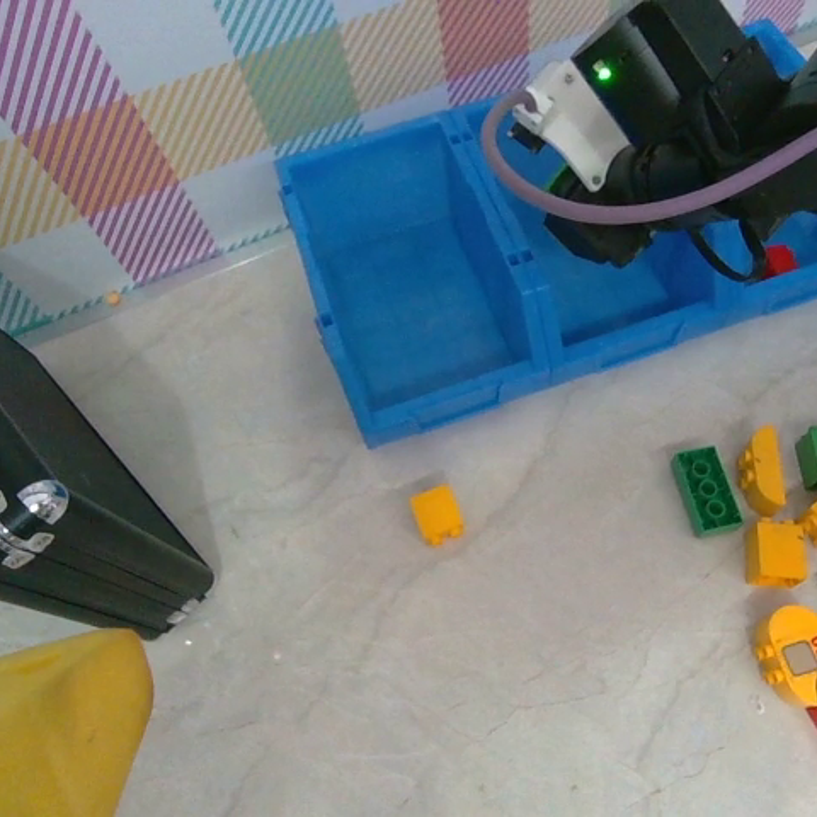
What forward advance puts the fingertips level with the orange lego at pixel (436,509)?
A: 7.5 inches
B: 13.7 inches
C: 25.0 inches
B
Is the gripper to the left of the black latched case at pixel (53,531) in the image?
A: Yes
B: No
B
From the fingertips, how far forward (along the gripper axis) is the black latched case?
A: 3.7 inches
B: 7.9 inches
B
Looking at the image, is the orange lego at pixel (436,509) situated on the gripper's left or right?
A: right
B: left
B
